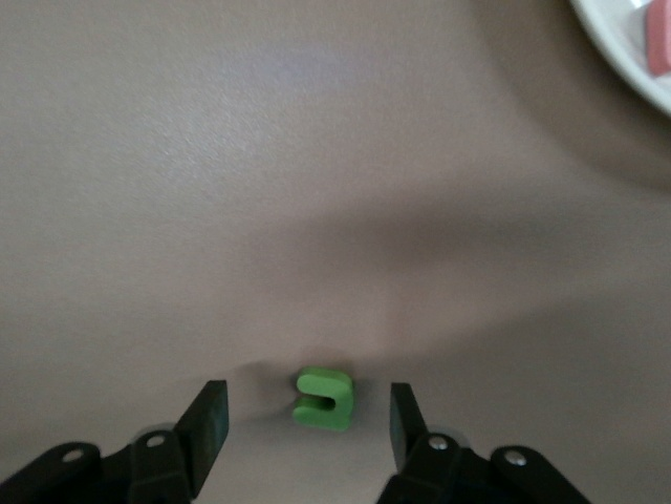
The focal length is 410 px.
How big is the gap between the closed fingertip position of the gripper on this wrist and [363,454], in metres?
0.038

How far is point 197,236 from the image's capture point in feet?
0.535

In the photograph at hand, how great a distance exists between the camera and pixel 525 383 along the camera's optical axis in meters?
0.167

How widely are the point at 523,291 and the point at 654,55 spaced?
9.0 centimetres

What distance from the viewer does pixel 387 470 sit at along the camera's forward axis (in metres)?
0.178

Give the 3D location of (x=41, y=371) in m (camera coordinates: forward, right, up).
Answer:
(0.178, -0.131, -0.052)

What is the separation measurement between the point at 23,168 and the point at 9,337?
2.92 inches

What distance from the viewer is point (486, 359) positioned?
166mm

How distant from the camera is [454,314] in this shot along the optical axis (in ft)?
0.535

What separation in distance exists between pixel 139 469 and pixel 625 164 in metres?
0.183

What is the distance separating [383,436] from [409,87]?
5.61 inches

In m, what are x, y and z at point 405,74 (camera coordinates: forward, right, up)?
(0.148, 0.025, 0.066)

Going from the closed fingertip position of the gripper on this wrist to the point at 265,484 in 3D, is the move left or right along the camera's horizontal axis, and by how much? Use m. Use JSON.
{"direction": "left", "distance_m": 0.022}

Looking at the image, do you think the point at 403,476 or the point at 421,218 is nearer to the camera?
the point at 403,476

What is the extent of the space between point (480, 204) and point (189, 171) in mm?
114

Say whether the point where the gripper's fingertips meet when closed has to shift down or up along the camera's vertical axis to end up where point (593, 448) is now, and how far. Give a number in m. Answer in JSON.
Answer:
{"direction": "down", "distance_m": 0.023}

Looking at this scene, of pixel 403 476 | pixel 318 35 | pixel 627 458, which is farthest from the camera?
pixel 627 458

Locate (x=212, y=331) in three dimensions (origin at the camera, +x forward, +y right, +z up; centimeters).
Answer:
(17.0, -5.3, -3.3)

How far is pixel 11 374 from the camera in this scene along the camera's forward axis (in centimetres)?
17.9

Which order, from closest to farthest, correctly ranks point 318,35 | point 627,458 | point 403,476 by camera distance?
point 403,476
point 318,35
point 627,458

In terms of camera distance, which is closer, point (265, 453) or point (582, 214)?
point (582, 214)

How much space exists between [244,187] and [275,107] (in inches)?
1.27

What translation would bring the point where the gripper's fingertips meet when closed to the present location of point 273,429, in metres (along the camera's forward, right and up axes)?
(0.013, -0.018, -0.017)

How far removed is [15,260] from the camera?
0.556ft

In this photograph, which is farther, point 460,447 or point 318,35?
point 318,35

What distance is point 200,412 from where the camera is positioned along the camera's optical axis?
0.129 metres

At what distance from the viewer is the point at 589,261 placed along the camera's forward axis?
156mm
